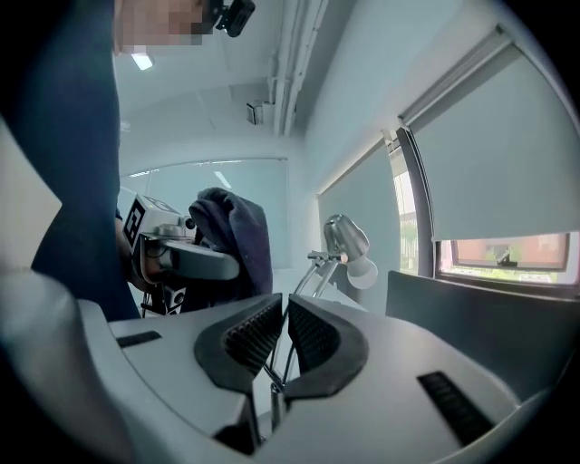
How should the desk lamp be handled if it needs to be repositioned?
Move it gently by its metal shade or arm, without gripping the bulb.
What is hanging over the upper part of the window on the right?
A roller blind
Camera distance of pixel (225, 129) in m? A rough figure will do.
1.77 m
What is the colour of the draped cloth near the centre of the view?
Dark navy blue
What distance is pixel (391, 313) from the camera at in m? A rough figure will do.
0.43 m
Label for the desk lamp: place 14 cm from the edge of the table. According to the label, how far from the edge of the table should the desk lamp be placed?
14 cm
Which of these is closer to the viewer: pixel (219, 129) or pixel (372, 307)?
pixel (372, 307)
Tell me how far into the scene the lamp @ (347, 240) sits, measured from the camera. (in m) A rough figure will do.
0.17 m
